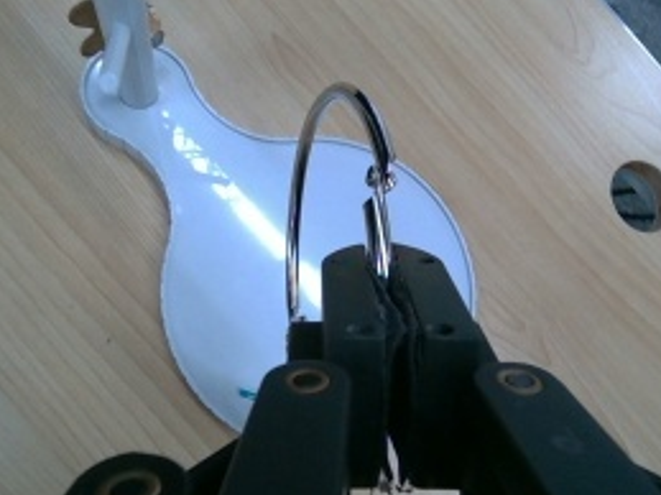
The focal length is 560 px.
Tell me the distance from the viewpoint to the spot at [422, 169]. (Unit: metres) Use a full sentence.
The spot at [422, 169] lies at roughly 0.333 metres from the camera.

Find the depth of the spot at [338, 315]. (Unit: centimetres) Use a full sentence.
Measured from the camera, the spot at [338, 315] is 8.9 centimetres away.

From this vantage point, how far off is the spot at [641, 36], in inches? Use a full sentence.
Relative to the camera, the spot at [641, 36] sits at a depth of 45.9 inches.

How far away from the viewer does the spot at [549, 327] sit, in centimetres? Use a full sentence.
Relative to the camera, the spot at [549, 327] sits at a depth of 32.9 centimetres.

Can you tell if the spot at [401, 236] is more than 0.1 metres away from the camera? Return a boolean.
True

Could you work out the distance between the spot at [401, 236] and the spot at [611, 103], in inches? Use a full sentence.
Taking depth into account, the spot at [401, 236] and the spot at [611, 103] are 7.3 inches apart.

